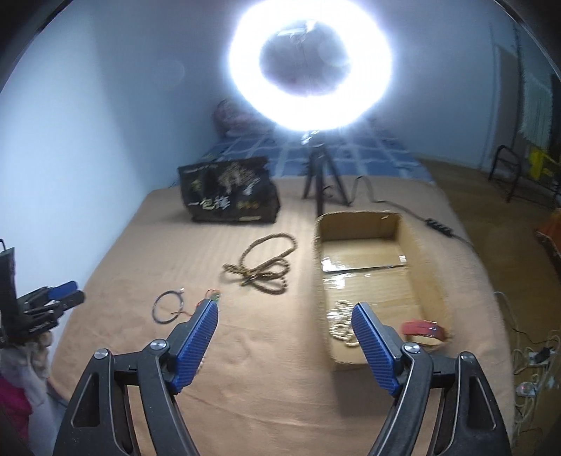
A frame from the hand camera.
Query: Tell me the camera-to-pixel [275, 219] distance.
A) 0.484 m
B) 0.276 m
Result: A)
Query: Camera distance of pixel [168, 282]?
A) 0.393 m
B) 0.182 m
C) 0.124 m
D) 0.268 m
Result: A)
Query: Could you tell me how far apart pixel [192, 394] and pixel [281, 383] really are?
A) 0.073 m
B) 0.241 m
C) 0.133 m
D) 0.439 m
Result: C)
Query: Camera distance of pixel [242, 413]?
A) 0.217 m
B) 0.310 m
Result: A)
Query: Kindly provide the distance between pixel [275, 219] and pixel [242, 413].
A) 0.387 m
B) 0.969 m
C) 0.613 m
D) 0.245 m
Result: A)
